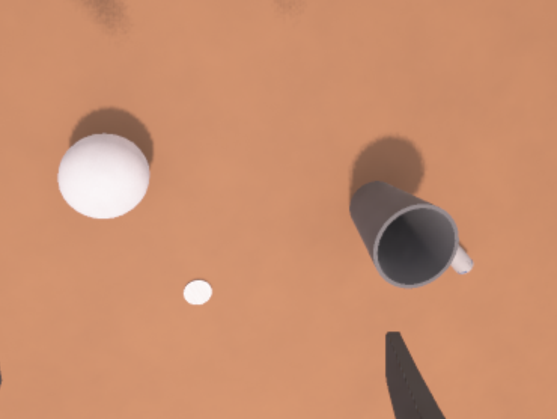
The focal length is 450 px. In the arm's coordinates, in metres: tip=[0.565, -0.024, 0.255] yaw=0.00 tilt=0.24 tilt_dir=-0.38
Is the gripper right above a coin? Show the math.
Coin: pixel (197, 291)
Spot straight below the gripper: (193, 147)
Offset right in the picture ≈ -0.008 m
Offset up in the picture ≈ -0.124 m
Picture right, in the arm's axes = (cos(yaw), sin(yaw)) = (cos(0.00), sin(0.00)) = (1.000, 0.000)
Picture up, in the arm's axes = (-sin(yaw), cos(yaw)) = (0.000, 1.000)
Move = offset right * picture right + offset up * picture up = -0.008 * (1.000, 0.000) + (-0.124) * (0.000, 1.000) = (-0.008, -0.124) m
Target = tip + move = (0.565, -0.024) + (-0.008, -0.124) = (0.557, -0.148) m
Distance to move = sqrt((-0.008)^2 + (-0.124)^2) = 0.124 m
Lined up (within 0.02 m)? 0.124 >= 0.02, so no
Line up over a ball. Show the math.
Ball: pixel (103, 175)
Spot straight below the gripper: (193, 147)
Offset right in the picture ≈ -0.055 m
Offset up in the picture ≈ 0.001 m
Picture right, in the arm's axes = (cos(yaw), sin(yaw)) = (cos(0.00), sin(0.00)) = (1.000, 0.000)
Picture up, in the arm's axes = (-sin(yaw), cos(yaw)) = (0.000, 1.000)
Move = offset right * picture right + offset up * picture up = -0.055 * (1.000, 0.000) + 0.001 * (0.000, 1.000) = (-0.055, 0.001) m
Target = tip + move = (0.565, -0.024) + (-0.055, 0.001) = (0.510, -0.023) m
Distance to move = sqrt((-0.055)^2 + 0.001^2) = 0.055 m
Lined up before the move (within 0.02 m)? 0.055 >= 0.02, so no
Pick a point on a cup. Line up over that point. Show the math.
Cup: pixel (407, 237)
Spot straight below the gripper: (193, 147)
Offset right in the picture ≈ 0.166 m
Offset up in the picture ≈ -0.084 m
Picture right, in the arm's axes = (cos(yaw), sin(yaw)) = (cos(0.00), sin(0.00)) = (1.000, 0.000)
Picture up, in the arm's axes = (-sin(yaw), cos(yaw)) = (0.000, 1.000)
Move = offset right * picture right + offset up * picture up = 0.166 * (1.000, 0.000) + (-0.084) * (0.000, 1.000) = (0.166, -0.084) m
Target = tip + move = (0.565, -0.024) + (0.166, -0.084) = (0.731, -0.108) m
Distance to move = sqrt(0.166^2 + (-0.084)^2) = 0.186 m
Lined up before the move (within 0.02 m)? 0.186 >= 0.02, so no
